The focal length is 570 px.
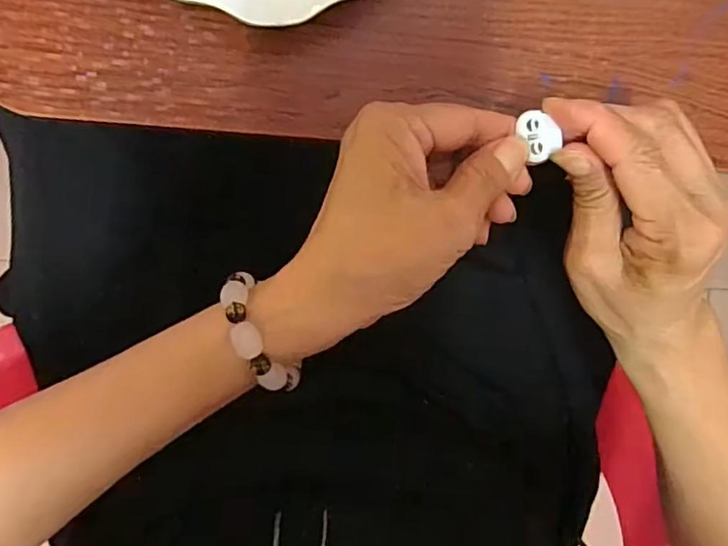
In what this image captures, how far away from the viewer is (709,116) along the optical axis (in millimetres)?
296

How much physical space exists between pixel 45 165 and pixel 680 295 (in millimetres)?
369

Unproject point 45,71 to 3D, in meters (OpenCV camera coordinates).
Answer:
(-0.142, -0.091, 0.262)

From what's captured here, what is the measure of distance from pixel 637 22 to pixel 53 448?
1.099 feet

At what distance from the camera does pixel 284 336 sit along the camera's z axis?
0.727 feet

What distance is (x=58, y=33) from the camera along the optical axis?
26.1cm

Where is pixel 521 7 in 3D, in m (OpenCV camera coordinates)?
(0.081, -0.136, 0.278)

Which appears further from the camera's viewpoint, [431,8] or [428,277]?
[431,8]

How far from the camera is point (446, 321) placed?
1.327 feet

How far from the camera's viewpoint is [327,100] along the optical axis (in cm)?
27.1

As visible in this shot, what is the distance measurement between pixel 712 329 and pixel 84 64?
1.067 feet

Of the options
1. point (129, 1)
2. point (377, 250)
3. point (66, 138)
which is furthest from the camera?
point (66, 138)

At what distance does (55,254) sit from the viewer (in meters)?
0.381

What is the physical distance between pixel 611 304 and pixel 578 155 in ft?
0.228

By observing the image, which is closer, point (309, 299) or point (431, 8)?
point (309, 299)

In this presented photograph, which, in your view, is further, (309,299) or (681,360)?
(681,360)

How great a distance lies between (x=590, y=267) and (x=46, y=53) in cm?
26.2

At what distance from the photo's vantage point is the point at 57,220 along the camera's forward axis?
377mm

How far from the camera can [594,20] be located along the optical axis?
284 mm

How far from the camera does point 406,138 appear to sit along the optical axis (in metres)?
0.224

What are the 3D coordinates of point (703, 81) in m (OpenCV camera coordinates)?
(0.186, -0.105, 0.293)

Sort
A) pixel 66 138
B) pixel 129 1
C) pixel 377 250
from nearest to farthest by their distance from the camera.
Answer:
pixel 377 250, pixel 129 1, pixel 66 138

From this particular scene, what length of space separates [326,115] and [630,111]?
13.7 cm
